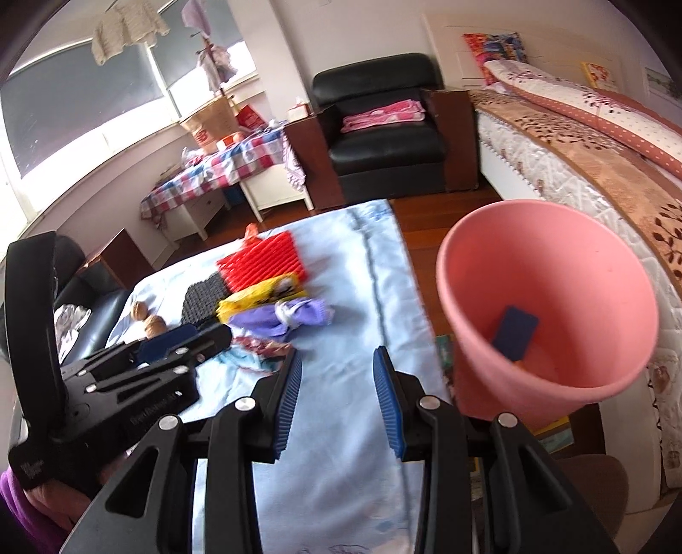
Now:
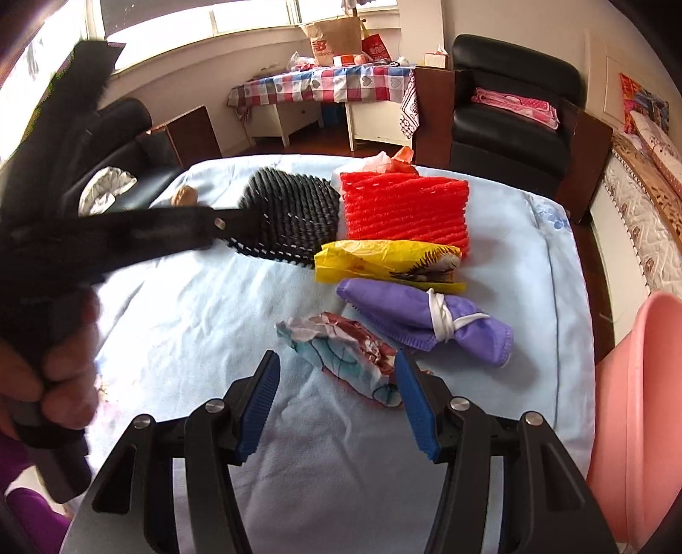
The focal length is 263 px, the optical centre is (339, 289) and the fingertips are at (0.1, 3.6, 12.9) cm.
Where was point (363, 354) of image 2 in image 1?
[247, 349]
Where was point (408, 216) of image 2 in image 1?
[262, 268]
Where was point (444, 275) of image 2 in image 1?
[290, 290]
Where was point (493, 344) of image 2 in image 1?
[315, 313]
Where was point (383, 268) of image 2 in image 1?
[251, 301]
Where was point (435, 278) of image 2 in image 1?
[284, 295]
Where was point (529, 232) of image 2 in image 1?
[351, 235]
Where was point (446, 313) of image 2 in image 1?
[285, 309]
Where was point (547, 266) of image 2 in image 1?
[364, 251]
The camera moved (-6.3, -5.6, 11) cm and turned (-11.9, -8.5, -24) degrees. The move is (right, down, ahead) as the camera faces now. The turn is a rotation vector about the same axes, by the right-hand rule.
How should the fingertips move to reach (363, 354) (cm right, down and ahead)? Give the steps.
In image 1: (247, 349)
Lens distortion: small
Without the rotation = (247, 349) rotated by (11.9, 8.5, 24) degrees = (284, 261)
Disparity in y = 261 - 354 = -93 px
Pixels from centre = 261 - 289 = -28 px
Depth = (focal length * move down - pixels from centre * move ahead) / disparity = (263 * (-5.6) - (-28) * 11) / (-93) = (-1472.8 - (-308)) / (-93) = -1164.8 / (-93) = 12.5 cm
Right of the camera = (x - centre x) * depth / focal length = (363 - 339) * 12.5 / 263 = 1.1 cm
Down from the camera = (y - centre y) * depth / focal length = (354 - 289) * 12.5 / 263 = 3.1 cm
From the fingertips = (right, down, depth) - fingertips = (1.1, 3.1, 12.5) - (0.1, 3.6, 12.9) = (1.0, -0.5, -0.4) cm
Between the fingers? yes
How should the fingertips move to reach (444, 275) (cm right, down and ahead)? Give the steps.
In image 1: (290, 290)
Lens distortion: too large to triangulate
Depth by eye ≈ 15.3 cm
Right of the camera ≈ 6.5 cm
Down from the camera ≈ -0.9 cm
From the fingertips = (right, down, depth) - fingertips = (6.5, -0.9, 15.3) - (0.1, 3.6, 12.9) = (6.4, -4.5, 2.4) cm
Between the fingers? no
